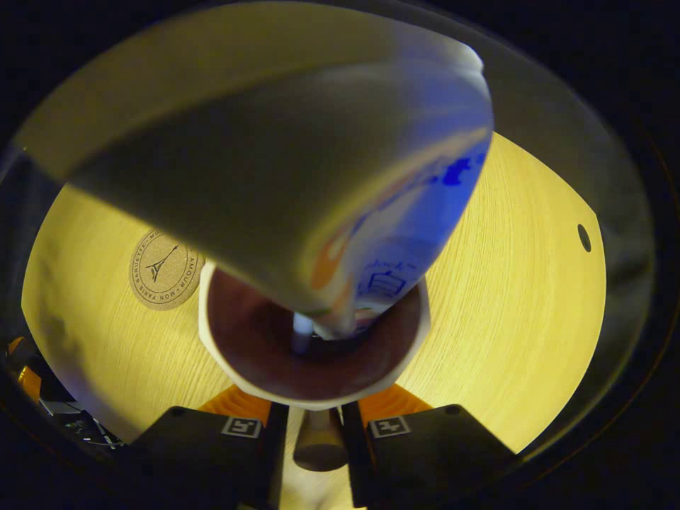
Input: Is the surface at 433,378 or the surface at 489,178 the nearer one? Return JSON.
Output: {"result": "surface at 433,378"}
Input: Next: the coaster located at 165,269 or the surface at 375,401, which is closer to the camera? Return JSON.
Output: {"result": "surface at 375,401"}
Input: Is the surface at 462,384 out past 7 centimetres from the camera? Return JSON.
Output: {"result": true}
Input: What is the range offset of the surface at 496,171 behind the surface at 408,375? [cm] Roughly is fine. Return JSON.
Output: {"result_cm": 7}
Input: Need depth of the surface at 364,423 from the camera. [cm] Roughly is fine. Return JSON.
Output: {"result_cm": 6}
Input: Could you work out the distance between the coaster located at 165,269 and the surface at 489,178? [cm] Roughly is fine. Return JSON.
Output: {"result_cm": 36}
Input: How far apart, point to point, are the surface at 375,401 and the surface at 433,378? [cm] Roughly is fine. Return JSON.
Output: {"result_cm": 9}
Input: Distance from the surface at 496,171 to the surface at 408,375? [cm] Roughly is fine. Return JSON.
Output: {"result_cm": 28}
